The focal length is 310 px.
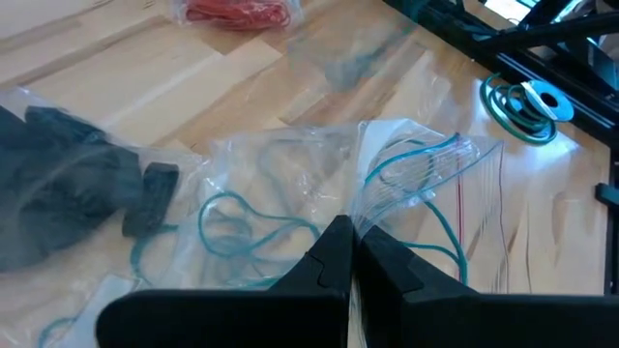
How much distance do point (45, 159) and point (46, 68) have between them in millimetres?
134

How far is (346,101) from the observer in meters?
0.344

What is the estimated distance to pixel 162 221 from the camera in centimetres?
22.5

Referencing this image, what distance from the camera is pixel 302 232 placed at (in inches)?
10.02

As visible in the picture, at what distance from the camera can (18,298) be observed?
184 millimetres

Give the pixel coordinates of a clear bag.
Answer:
(290,193)

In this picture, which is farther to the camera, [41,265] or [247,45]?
[247,45]

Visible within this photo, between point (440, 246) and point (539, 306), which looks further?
point (440, 246)

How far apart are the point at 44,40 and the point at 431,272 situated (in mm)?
375

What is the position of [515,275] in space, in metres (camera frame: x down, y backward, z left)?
(0.091, -0.285, -0.187)

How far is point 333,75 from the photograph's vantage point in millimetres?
360

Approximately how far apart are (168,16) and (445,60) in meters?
0.358

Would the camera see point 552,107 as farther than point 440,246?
Yes

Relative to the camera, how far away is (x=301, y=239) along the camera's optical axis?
25.2 centimetres

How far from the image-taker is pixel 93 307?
19.1cm

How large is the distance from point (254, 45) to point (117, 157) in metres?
0.205

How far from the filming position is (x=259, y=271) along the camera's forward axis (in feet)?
0.756

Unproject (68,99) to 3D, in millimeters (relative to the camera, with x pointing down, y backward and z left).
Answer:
(-65, -259, 205)
